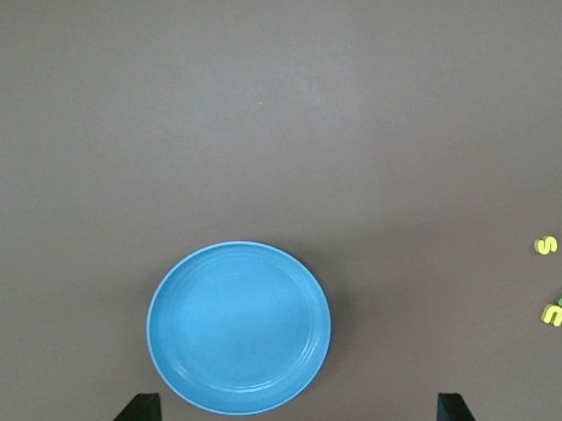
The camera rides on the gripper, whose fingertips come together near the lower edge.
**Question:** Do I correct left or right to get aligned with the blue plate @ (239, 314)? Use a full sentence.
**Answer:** The side of the gripper that the blue plate is on is the left.

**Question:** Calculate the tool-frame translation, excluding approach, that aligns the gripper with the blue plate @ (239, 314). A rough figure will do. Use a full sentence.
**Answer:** Aligning the claw with the blue plate @ (239, 314) in the gripper's own frame takes 9cm left and 7cm down.

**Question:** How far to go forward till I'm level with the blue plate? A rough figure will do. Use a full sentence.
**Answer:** Depth-wise, along the approach, the blue plate lies in front of the fingers by 36cm.

